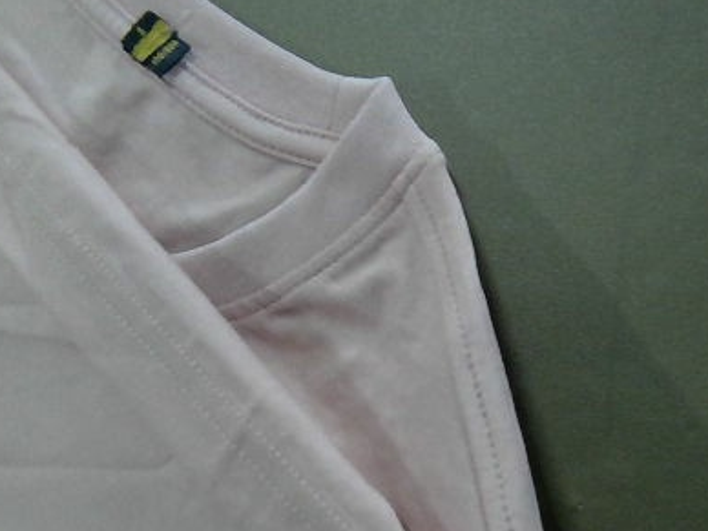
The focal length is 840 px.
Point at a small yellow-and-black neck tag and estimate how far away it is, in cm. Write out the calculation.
Location: (152, 42)
Endpoints: (138, 61), (172, 27)
Span in the image = √((172 - 138)² + (61 - 27)²) = 48 px
Physical span ≈ 1.2 cm
Distance = focal length · physical span / span in the image = 840 · 1.2 / 48 = 21.0 cm
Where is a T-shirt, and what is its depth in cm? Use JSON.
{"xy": [199, 517], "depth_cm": 20.9}
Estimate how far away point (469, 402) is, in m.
0.187
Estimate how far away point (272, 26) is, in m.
0.213
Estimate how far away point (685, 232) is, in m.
0.188
